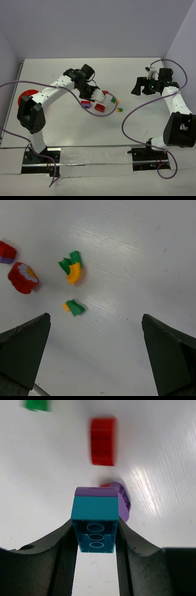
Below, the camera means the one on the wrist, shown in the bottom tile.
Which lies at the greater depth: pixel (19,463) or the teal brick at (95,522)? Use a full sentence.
Of pixel (19,463) and the teal brick at (95,522), the one with the larger depth is pixel (19,463).
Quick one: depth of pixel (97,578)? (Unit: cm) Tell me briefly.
The z-distance from the camera to pixel (97,578) is 37.3 cm.
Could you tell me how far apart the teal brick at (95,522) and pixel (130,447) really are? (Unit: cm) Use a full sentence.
The distance of the teal brick at (95,522) from pixel (130,447) is about 17.5 cm.
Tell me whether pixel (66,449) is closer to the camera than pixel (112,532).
no
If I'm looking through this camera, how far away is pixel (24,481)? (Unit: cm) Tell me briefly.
In camera coordinates, pixel (24,481) has a depth of 32.2 cm.
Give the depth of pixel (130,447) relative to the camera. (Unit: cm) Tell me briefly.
The distance between the lens and pixel (130,447) is 24.7 cm.
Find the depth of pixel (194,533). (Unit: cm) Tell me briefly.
Along the camera's viewing axis, pixel (194,533) is 27.1 cm out.
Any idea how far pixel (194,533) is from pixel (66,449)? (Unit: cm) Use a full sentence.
Measured point to point, pixel (194,533) and pixel (66,449) are 26.6 cm apart.
